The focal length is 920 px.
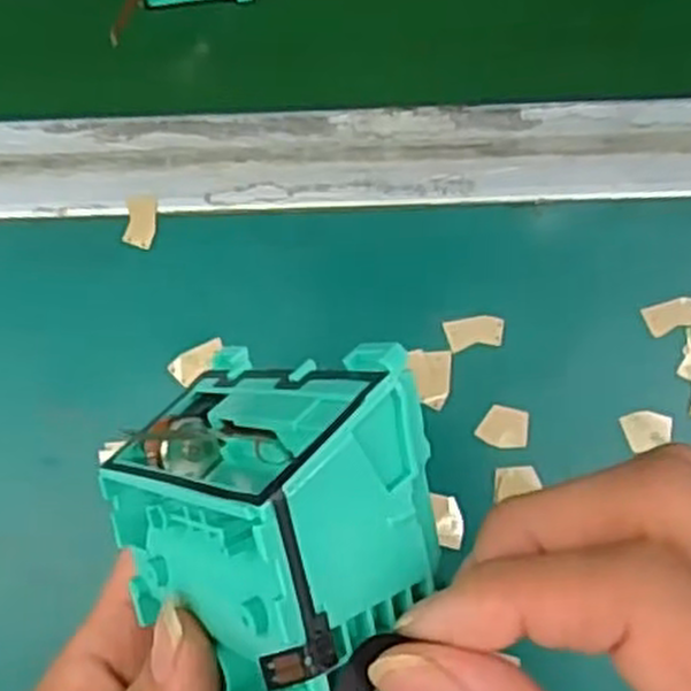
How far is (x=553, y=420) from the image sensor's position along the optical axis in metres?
0.329

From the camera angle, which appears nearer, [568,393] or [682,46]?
[568,393]

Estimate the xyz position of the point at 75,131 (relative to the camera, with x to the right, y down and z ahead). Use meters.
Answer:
(-0.102, -0.080, 0.348)

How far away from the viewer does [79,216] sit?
0.342 m

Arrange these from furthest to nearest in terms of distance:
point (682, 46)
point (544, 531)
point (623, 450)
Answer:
point (682, 46)
point (623, 450)
point (544, 531)

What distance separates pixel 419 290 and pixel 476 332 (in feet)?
0.085

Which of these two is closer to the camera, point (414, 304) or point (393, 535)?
point (393, 535)

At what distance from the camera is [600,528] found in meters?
0.162

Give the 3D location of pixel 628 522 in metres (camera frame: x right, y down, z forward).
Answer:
(0.049, 0.031, 0.161)

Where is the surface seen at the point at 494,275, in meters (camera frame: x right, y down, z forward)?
(0.054, -0.025, 0.338)

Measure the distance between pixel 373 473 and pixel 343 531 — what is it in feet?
0.039

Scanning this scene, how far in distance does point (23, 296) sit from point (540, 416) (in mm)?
194

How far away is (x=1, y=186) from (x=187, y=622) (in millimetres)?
218

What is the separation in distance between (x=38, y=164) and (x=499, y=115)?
0.174 meters

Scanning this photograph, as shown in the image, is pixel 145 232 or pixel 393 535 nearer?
pixel 393 535

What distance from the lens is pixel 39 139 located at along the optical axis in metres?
0.348

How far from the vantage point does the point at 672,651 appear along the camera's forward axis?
14.2cm

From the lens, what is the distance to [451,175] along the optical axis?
1.128 ft

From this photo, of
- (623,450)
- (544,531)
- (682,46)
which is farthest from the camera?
(682,46)

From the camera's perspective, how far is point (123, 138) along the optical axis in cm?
34.7

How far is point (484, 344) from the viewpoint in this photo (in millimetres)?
333

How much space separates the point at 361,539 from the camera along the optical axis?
0.537 feet

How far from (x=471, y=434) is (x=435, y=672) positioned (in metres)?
0.177
